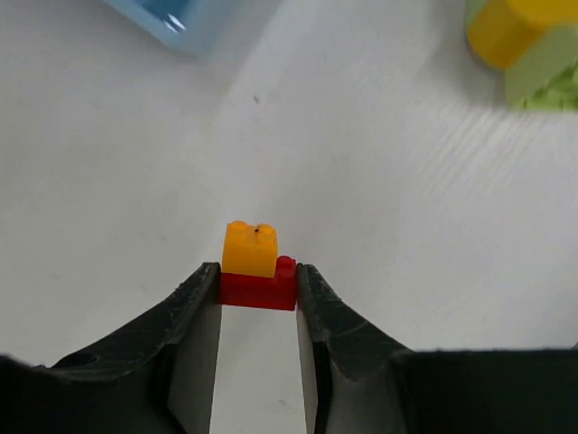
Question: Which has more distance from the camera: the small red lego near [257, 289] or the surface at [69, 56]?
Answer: surface at [69, 56]

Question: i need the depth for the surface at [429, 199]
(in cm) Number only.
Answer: 22.5

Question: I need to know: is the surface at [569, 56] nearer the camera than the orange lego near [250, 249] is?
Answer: no

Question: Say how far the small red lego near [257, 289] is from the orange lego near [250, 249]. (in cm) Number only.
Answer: 1.3

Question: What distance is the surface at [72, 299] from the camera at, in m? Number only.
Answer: 0.231

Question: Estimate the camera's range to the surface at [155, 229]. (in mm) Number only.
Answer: 223

